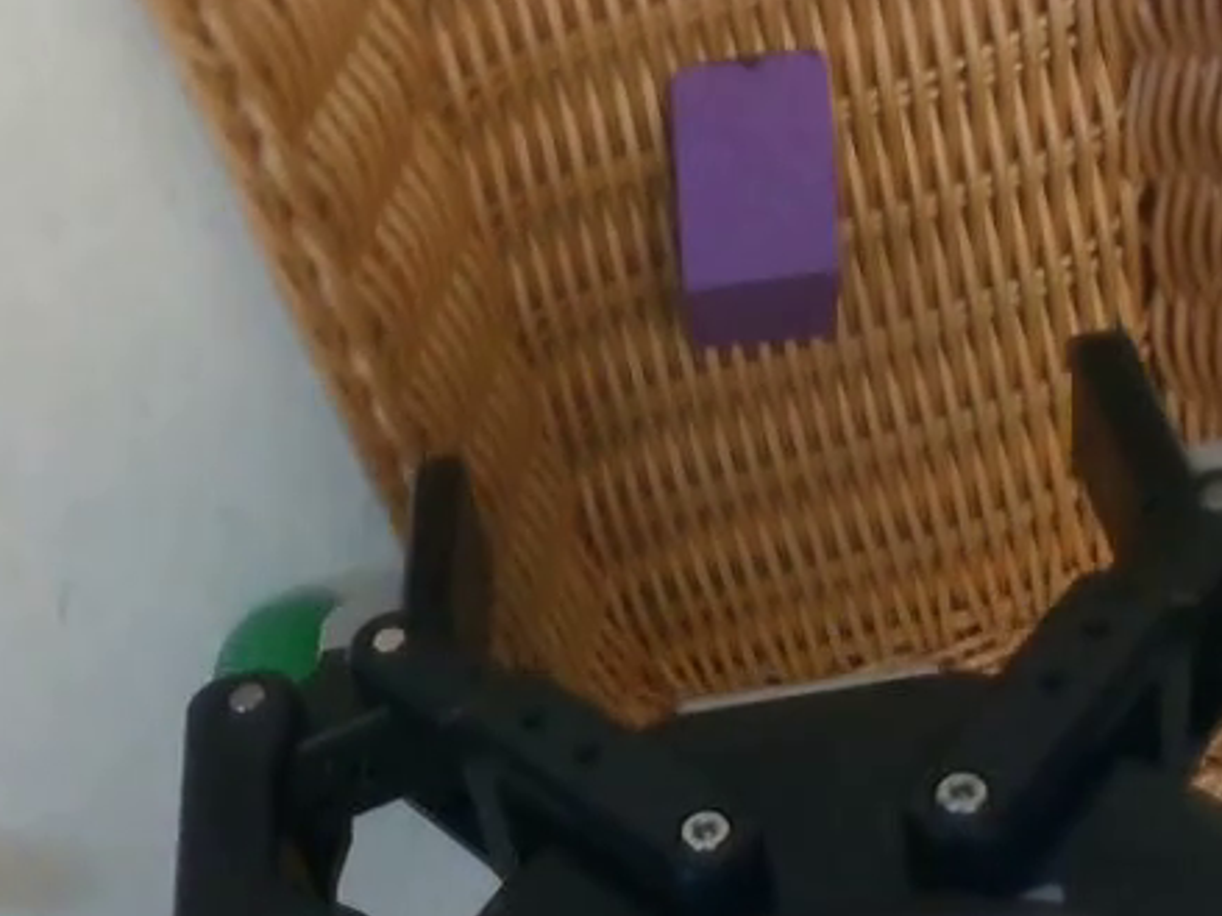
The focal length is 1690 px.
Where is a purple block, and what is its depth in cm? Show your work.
Position in the image: (758, 204)
Opposite edges: (746, 59), (764, 342)
Size in the image = sqrt((764 - 746)^2 + (342 - 59)^2) = 284 px
True size: about 5.5 cm
Distance = focal length * true size / size in the image = 1690 * 5.5 / 284 = 32.7 cm
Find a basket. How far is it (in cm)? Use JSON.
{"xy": [463, 293], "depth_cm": 34.1}
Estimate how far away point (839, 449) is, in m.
0.38
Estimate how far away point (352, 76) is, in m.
0.31
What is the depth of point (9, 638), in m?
0.43
